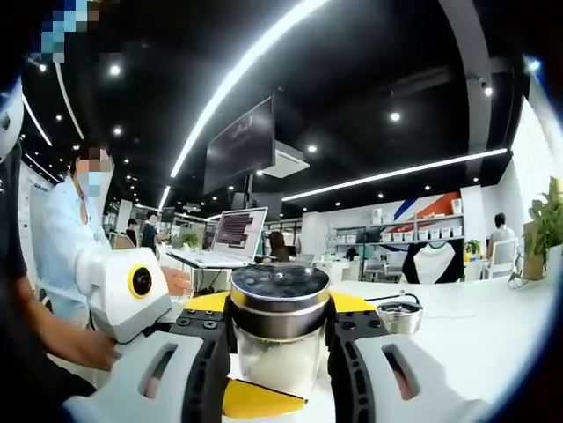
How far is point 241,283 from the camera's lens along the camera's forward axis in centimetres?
9.2

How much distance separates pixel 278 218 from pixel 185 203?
5479mm

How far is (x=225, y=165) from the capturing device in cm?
91.0

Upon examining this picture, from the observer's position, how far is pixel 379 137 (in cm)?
286.9

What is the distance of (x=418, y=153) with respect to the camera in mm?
2971

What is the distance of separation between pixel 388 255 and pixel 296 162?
3272 millimetres

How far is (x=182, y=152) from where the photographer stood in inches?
124.41

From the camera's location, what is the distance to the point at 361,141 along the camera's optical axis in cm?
310.6

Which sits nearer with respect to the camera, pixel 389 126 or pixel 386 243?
pixel 389 126

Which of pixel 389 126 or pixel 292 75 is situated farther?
pixel 389 126

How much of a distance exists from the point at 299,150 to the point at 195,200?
4.321m

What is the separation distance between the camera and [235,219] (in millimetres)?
904

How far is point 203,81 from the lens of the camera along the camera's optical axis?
6.624ft

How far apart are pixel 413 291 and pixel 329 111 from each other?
2743 mm

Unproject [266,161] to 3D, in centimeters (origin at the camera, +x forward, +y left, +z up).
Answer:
(69.3, 5.1, 18.9)

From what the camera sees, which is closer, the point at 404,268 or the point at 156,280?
the point at 156,280

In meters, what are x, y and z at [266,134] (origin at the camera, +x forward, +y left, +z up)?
(0.705, 0.050, 0.310)

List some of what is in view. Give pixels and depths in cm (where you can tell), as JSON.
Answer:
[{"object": "person", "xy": [62, 256]}, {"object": "bottle", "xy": [280, 353], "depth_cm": 7.9}, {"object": "steel lid", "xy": [280, 295], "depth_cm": 8.3}, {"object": "laptop", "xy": [233, 238], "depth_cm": 84.8}]
